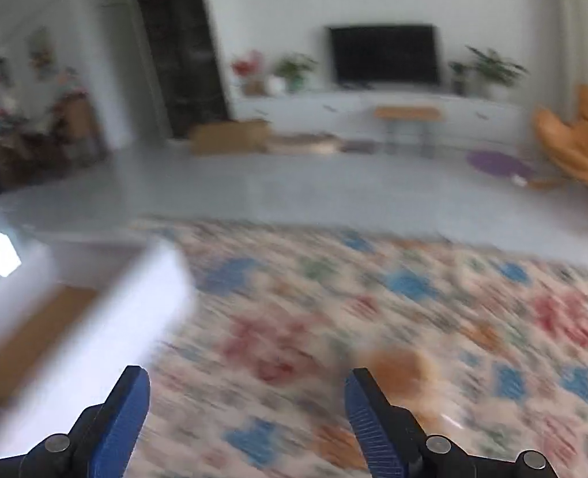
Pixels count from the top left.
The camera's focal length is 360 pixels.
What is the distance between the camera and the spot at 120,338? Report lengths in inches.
The spot at 120,338 sits about 13.8 inches away.
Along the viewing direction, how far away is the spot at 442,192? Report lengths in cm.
The spot at 442,192 sits about 190.5 centimeters away.
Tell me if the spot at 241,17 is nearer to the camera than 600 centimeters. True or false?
True.
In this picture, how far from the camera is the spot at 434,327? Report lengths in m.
That's 0.390 meters.
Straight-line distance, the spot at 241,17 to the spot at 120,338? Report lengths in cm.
Just about 306.1 centimeters.
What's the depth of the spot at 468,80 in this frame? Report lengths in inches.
90.1 inches from the camera.
